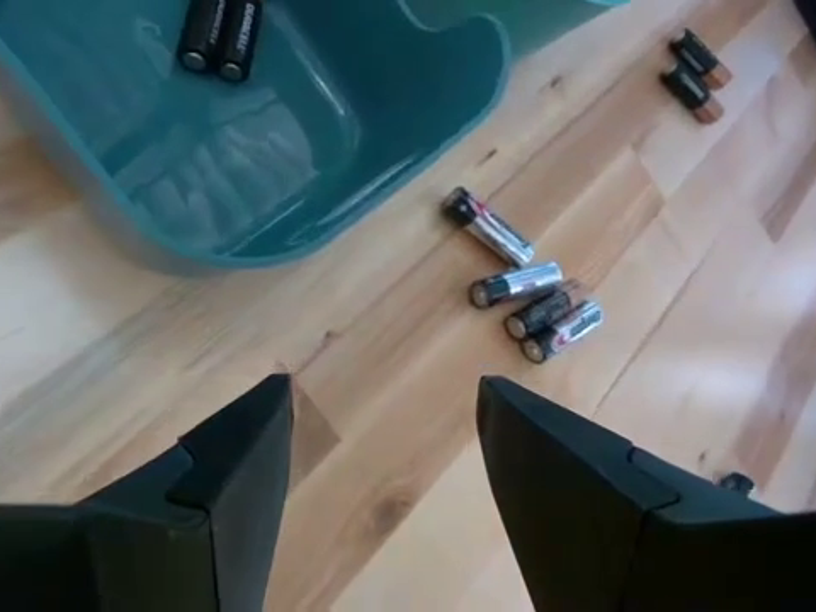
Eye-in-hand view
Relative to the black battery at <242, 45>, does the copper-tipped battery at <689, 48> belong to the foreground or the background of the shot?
the background
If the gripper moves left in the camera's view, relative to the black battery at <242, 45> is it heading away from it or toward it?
toward it
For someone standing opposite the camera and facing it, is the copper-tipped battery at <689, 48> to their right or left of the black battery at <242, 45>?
left
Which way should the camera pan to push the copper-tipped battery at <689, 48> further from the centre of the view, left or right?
left
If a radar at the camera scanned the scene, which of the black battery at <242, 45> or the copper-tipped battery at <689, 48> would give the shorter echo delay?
the black battery
